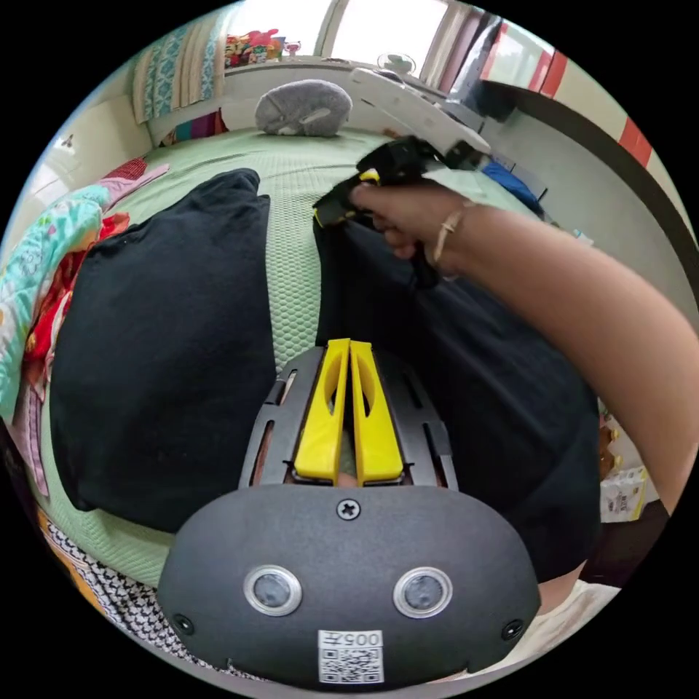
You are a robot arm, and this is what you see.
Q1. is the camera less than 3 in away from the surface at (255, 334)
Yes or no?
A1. No.

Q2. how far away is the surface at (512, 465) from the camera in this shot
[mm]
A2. 153

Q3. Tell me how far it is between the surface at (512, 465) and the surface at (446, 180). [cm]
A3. 75.1

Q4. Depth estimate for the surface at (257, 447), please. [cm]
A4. 6.5

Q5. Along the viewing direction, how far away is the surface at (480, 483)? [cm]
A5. 14.7

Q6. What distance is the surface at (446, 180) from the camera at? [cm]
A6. 47.1

